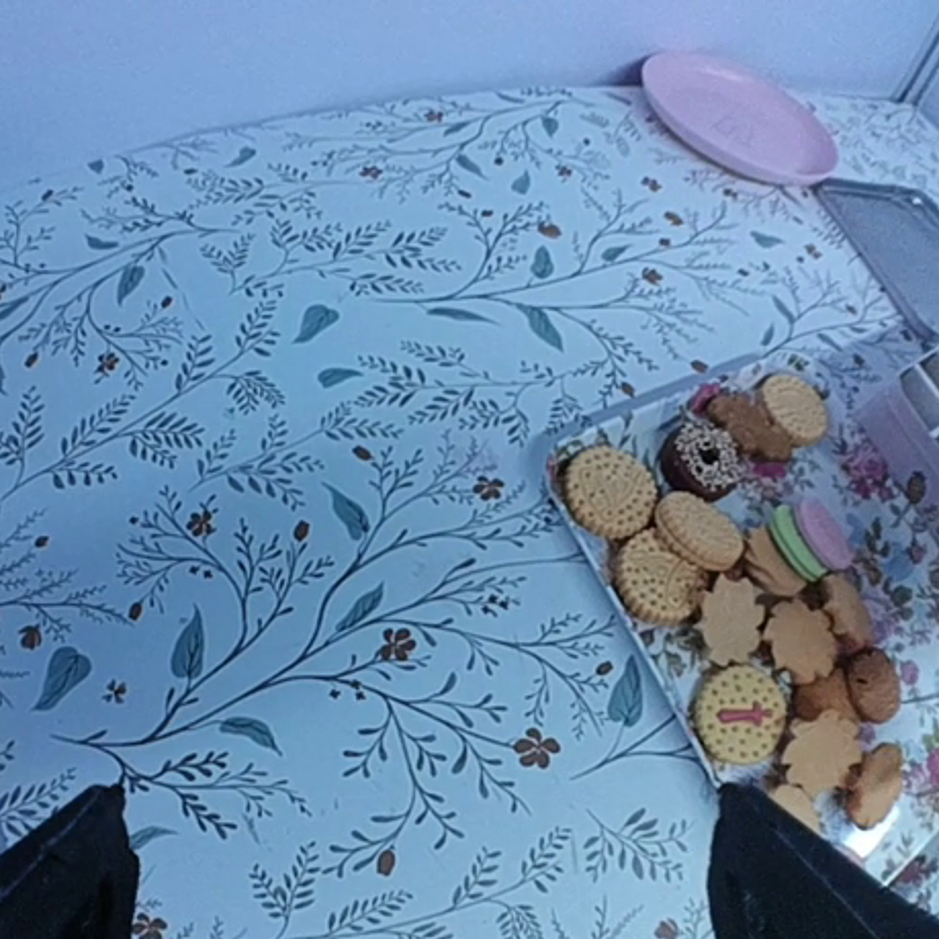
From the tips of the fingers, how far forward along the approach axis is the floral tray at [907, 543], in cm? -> 23.7 cm
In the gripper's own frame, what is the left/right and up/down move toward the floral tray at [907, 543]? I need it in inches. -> Right by 11.4 in, then down by 3.8 in
